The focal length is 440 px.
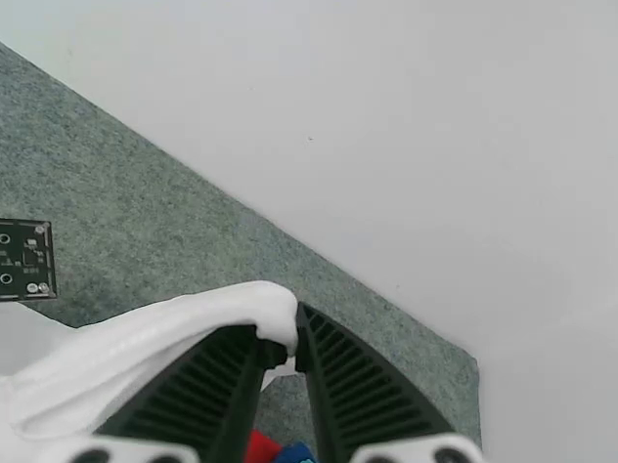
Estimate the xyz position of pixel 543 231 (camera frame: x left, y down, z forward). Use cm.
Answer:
(-26.4, -0.1, 49.3)

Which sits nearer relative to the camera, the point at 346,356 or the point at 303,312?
the point at 346,356

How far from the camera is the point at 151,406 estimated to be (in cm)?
8.4

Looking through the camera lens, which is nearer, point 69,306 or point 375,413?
point 375,413

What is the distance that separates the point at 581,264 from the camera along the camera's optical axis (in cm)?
51.0

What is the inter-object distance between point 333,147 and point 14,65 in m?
0.332

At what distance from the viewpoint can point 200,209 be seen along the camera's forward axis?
0.496 meters

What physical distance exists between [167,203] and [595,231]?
46.4 centimetres

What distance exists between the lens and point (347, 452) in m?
0.078

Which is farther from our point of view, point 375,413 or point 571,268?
point 571,268

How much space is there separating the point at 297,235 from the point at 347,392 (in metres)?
0.478

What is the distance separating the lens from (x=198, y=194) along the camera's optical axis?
0.506 metres

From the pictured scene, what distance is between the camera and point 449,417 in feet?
1.867

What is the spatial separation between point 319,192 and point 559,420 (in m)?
0.391

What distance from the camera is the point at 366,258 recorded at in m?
0.576

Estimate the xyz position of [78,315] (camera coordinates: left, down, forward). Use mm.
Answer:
(188, 68, 367)

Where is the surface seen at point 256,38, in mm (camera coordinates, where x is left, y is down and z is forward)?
(48, -179, 411)

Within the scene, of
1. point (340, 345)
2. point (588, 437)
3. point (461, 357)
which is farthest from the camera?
point (461, 357)

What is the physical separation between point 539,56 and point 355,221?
0.839 feet

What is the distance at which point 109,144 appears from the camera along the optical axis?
469 millimetres

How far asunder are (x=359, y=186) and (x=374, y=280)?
0.160 meters

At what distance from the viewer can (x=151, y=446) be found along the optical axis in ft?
0.237

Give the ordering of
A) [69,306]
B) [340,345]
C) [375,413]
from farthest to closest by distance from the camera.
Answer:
[69,306], [340,345], [375,413]
